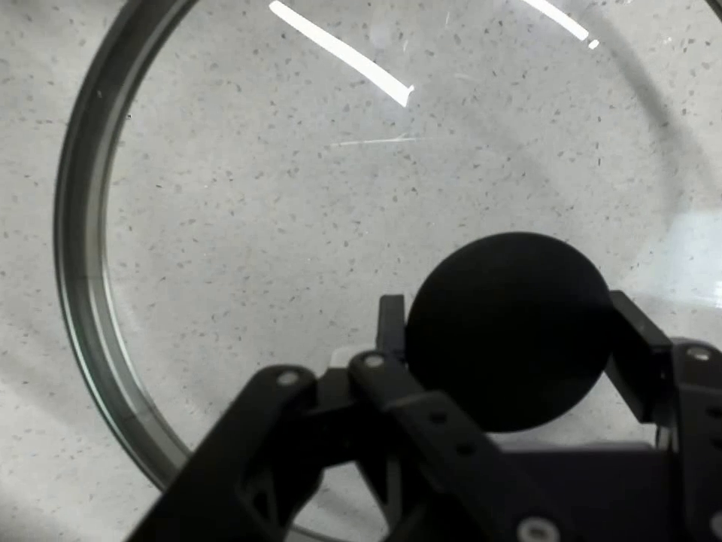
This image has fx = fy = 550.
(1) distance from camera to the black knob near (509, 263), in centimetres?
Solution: ~14.5 cm
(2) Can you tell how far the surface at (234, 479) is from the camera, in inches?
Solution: ~3.5 in
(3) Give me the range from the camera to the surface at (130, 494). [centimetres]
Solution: ~34.4 cm
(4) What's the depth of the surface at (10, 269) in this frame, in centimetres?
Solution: ~29.0 cm
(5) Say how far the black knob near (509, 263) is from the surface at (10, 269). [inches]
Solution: ~10.2 in
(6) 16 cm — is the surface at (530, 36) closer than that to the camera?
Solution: nope
